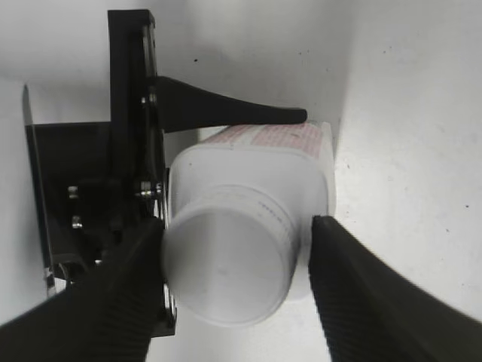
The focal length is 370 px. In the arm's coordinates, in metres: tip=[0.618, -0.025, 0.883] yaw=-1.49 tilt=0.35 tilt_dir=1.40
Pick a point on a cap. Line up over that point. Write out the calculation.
Cap: pixel (230, 260)
Going straight down, the gripper lands at: (239, 244)
Error right in the image ≈ 0.006 m (measured in the arm's xy plane; from this camera angle, the point appears left of the landing spot)
Error up in the image ≈ 0.011 m (measured in the arm's xy plane; from this camera angle, the point appears below the landing spot)
Image right, in the arm's axes = (cos(yaw), sin(yaw)) = (cos(-1.49), sin(-1.49)) = (0.081, -0.997)
Image up, in the arm's axes = (-sin(yaw), cos(yaw)) = (0.997, 0.081)
Move = error right × image right + error up × image up = 0.006 × (0.081, -0.997) + 0.011 × (0.997, 0.081) = (0.011, -0.005) m
Goal = tip + move = (0.618, -0.025) + (0.011, -0.005) = (0.629, -0.030) m
Length of the move = √(0.011² + (-0.005)²) = 0.012 m
Lined up already (within 0.02 m)? 0.012 < 0.02, so yes
